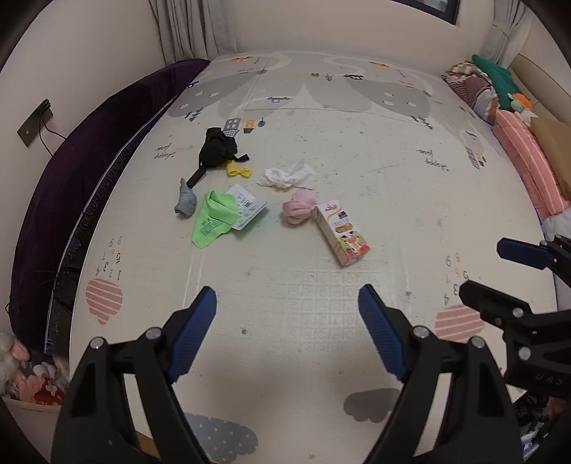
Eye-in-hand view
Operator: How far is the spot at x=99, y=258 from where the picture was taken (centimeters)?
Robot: About 41.0 cm from the camera.
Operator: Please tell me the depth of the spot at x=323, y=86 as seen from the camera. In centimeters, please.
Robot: I'd say 71.5 cm.
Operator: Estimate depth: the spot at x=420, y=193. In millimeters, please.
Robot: Close to 465 mm.
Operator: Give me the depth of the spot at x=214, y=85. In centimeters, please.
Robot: About 78.4 cm.
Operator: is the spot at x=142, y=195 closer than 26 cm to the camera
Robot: No.
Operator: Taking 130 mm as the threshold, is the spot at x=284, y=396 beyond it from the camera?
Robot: Yes.
